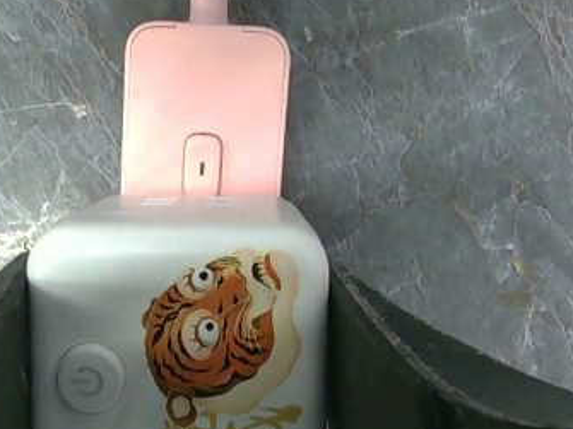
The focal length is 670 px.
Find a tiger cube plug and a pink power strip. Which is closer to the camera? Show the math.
Tiger cube plug: pixel (178, 335), depth ≈ 12.3 cm
Pink power strip: pixel (204, 113), depth ≈ 17.8 cm
Comparison: 12.3 < 17.8
Closer to the camera: tiger cube plug
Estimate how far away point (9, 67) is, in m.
0.203
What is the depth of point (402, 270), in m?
0.216
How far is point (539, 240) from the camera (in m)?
0.215
